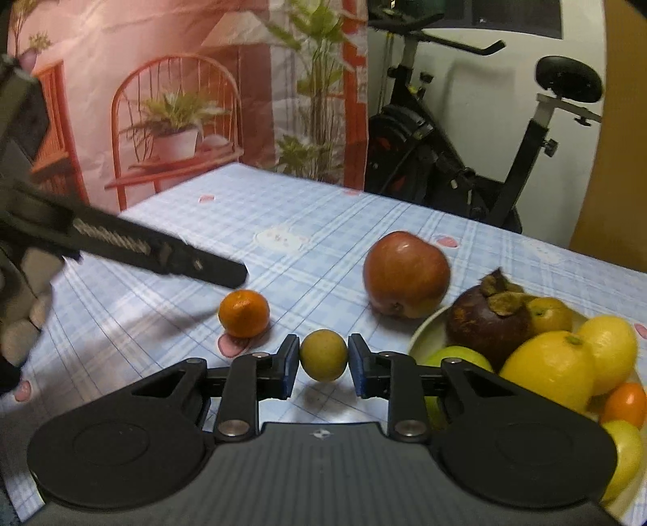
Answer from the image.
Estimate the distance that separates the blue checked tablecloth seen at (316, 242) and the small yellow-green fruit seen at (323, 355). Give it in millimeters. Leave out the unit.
212
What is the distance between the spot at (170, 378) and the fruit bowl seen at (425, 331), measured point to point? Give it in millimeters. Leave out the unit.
151
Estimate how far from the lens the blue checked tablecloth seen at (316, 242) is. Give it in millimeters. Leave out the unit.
327
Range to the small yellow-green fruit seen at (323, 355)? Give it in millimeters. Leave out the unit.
125
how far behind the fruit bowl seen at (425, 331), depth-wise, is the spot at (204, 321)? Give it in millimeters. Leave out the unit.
45
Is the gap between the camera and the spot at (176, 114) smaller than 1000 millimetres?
Yes.
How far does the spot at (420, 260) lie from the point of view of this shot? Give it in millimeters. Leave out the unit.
196
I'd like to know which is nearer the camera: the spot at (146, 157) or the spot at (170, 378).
spot at (170, 378)
